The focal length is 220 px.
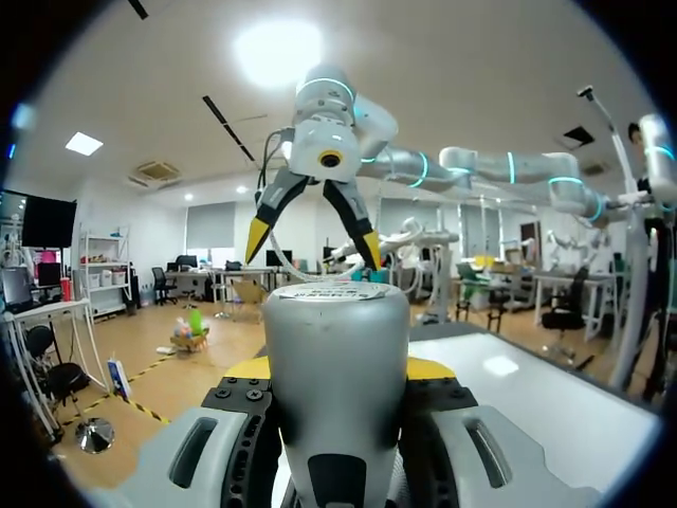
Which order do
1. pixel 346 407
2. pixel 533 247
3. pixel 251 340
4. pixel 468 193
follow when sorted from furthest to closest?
1. pixel 533 247
2. pixel 251 340
3. pixel 468 193
4. pixel 346 407

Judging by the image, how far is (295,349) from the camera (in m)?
0.062

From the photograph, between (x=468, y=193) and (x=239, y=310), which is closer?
(x=468, y=193)

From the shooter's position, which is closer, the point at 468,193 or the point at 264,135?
the point at 468,193

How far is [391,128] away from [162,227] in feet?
18.836

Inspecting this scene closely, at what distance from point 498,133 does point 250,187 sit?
457.6 cm

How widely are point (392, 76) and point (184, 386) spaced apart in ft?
10.628

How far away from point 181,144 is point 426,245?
11.161 feet

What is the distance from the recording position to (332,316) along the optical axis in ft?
0.200

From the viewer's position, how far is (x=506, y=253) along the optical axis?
11.592 feet

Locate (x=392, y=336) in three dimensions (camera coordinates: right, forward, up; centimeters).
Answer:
(1.5, 6.7, -2.3)

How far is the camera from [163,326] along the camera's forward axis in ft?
8.116

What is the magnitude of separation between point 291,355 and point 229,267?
17.547 feet

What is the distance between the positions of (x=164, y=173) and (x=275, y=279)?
329.2cm

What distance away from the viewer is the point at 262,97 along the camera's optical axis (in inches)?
68.38

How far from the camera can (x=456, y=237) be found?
76.17 inches

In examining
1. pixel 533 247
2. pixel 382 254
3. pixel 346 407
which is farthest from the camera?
pixel 533 247

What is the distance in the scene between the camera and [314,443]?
6.0cm

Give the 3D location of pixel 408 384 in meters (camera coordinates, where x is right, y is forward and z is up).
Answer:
(0.025, 0.075, -0.047)

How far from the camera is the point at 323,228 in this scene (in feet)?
16.576

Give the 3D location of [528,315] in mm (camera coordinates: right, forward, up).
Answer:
(3145, 2788, -919)

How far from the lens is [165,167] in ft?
8.713
